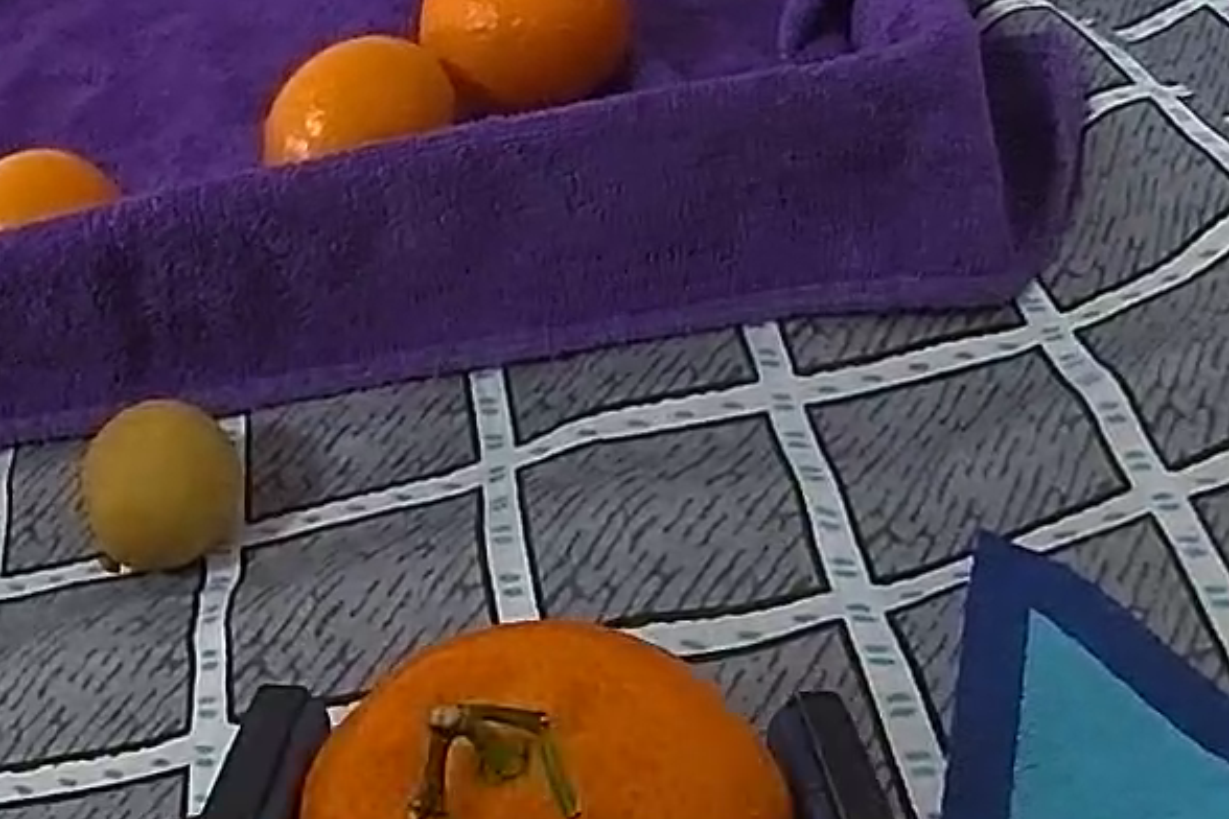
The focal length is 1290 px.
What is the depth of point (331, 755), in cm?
10.0
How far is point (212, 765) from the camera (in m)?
0.153
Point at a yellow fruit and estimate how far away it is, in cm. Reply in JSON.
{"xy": [159, 469], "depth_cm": 17.3}
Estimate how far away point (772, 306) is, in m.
0.187
